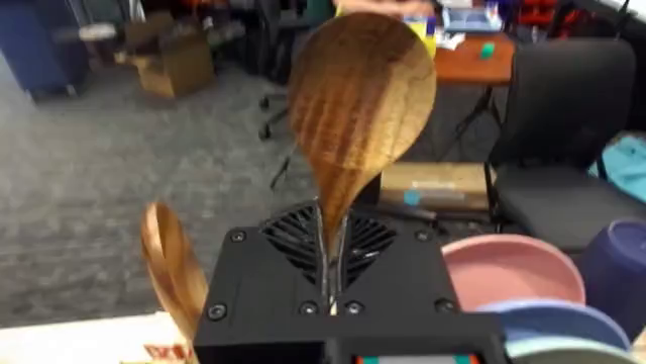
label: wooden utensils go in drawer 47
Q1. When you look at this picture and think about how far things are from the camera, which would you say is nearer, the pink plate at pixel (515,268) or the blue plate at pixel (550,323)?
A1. the blue plate

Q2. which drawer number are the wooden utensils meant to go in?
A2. they go in drawer 47.

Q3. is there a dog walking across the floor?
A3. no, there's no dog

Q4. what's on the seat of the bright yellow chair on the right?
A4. that chair is black, not yellow

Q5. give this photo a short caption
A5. gripper holding up a wooden utensil

